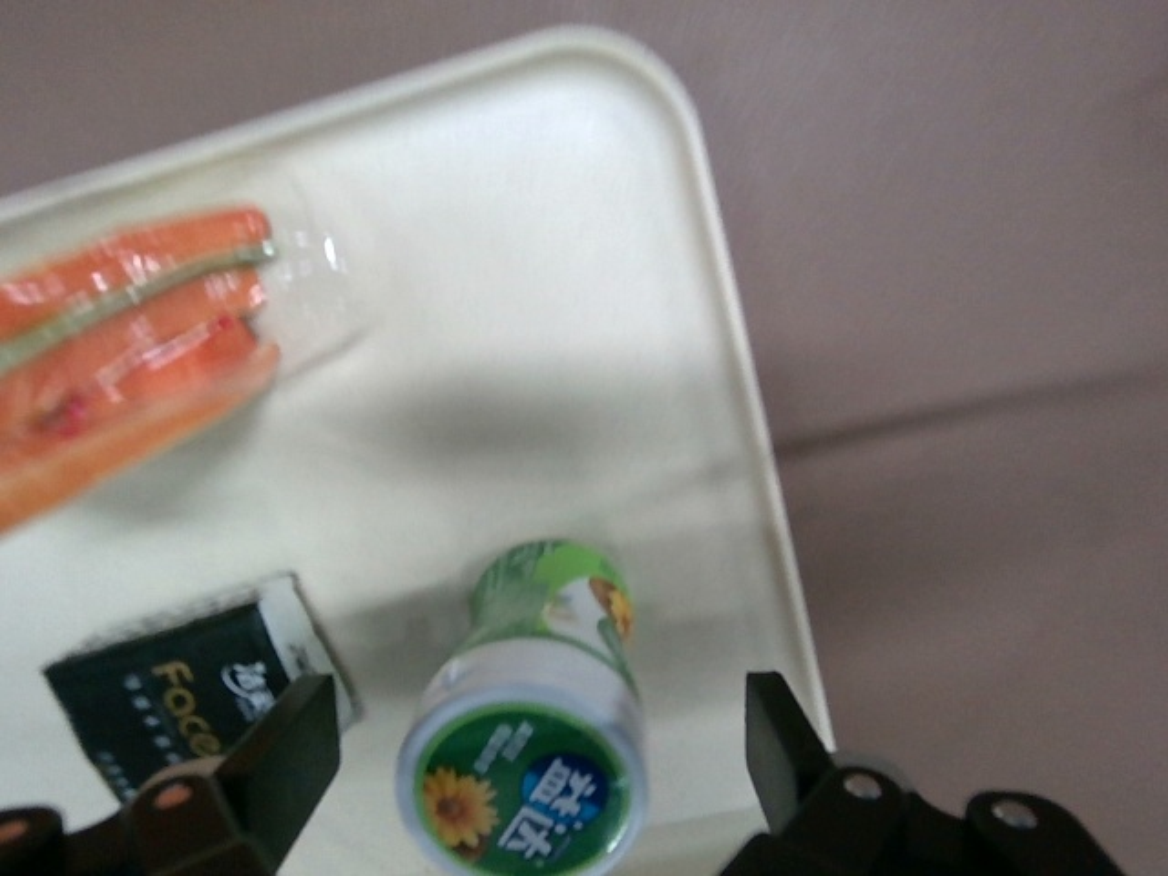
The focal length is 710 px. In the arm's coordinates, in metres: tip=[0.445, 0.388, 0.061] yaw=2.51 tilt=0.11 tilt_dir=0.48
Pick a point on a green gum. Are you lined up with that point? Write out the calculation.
Green gum: pixel (528, 767)
Where the gripper would land: (547, 680)
Error right in the image ≈ -0.003 m
Error up in the image ≈ -0.011 m
Image right, in the arm's axes = (cos(yaw), sin(yaw)) = (cos(2.51), sin(2.51)) = (-0.807, 0.590)
Image up, in the arm's axes = (-sin(yaw), cos(yaw)) = (-0.590, -0.807)
Move = error right × image right + error up × image up = -0.003 × (-0.807, 0.590) + (-0.011) × (-0.590, -0.807) = (0.009, 0.007) m
Target = tip + move = (0.445, 0.388) + (0.009, 0.007) = (0.454, 0.395) m
Distance to move = √(0.009² + 0.007²) = 0.011 m
Lined up (within 0.02 m)? 0.011 < 0.02, so yes
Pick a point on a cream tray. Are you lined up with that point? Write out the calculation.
Cream tray: pixel (546, 272)
Where the gripper would land: (547, 680)
Error right in the image ≈ -0.005 m
Error up in the image ≈ 0.088 m
Image right, in the arm's axes = (cos(yaw), sin(yaw)) = (cos(2.51), sin(2.51)) = (-0.807, 0.590)
Image up, in the arm's axes = (-sin(yaw), cos(yaw)) = (-0.590, -0.807)
Move = error right × image right + error up × image up = -0.005 × (-0.807, 0.590) + 0.088 × (-0.590, -0.807) = (-0.048, -0.074) m
Target = tip + move = (0.445, 0.388) + (-0.048, -0.074) = (0.397, 0.314) m
Distance to move = √((-0.048)² + (-0.074)²) = 0.088 m
Lined up (within 0.02 m)? 0.088 ≥ 0.02, so no
